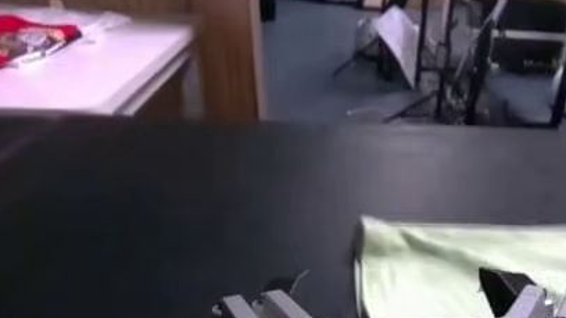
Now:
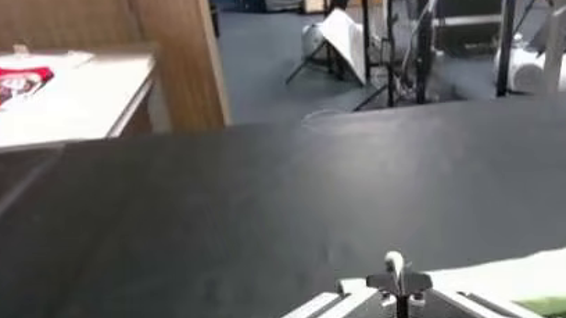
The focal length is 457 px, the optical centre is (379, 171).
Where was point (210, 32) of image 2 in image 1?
[256, 14]
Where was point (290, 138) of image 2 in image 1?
[322, 146]
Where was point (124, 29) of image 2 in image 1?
[172, 1]
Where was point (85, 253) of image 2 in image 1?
[25, 271]
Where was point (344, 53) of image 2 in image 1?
[396, 53]
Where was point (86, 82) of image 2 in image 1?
[111, 48]
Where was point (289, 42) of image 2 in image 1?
[342, 35]
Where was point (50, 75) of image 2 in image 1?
[77, 35]
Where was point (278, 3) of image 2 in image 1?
out of view
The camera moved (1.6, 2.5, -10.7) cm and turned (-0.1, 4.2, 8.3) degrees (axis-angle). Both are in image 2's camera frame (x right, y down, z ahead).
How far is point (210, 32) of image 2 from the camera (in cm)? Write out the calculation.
Same point in image 1: (256, 14)
Lens distortion: small
With the camera's turn undone = (256, 14) rotated by (0.1, -4.2, -8.3) degrees = (197, 32)
Parallax in x = 197 - 210 = -13 px
Pixels from centre = 197 - 379 = -182 px
Depth = (focal length * move right - pixels from centre * move ahead) / parallax = (457 * 1.6 - (-182) * (-10.7)) / (-13) = (731.2 - 1947.4) / (-13) = -1216.2 / (-13) = 93.6 cm
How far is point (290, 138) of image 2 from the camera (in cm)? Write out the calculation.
Same point in image 1: (322, 146)
Lens distortion: small
With the camera's turn undone = (322, 146) rotated by (0.1, -4.2, -8.3) degrees = (285, 156)
Parallax in y = 156 - 138 = 18 px
Pixels from centre = 156 - 171 = -15 px
Depth = (focal length * move down - pixels from centre * move ahead) / parallax = (457 * 2.5 - (-15) * (-10.7)) / 18 = (1142.5 - 160.5) / 18 = 982 / 18 = 54.6 cm
